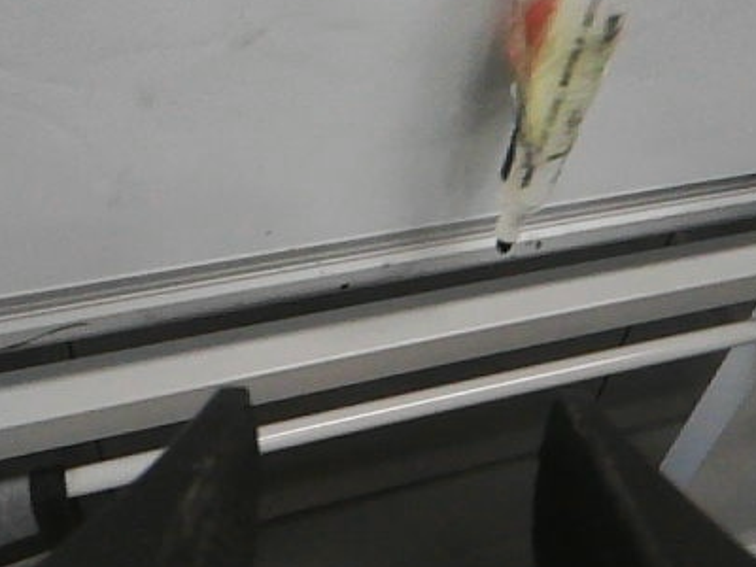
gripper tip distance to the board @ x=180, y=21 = 5 inches
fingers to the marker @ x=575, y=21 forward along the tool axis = 4 inches
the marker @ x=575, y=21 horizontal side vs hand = right
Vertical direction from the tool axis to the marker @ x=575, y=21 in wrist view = up
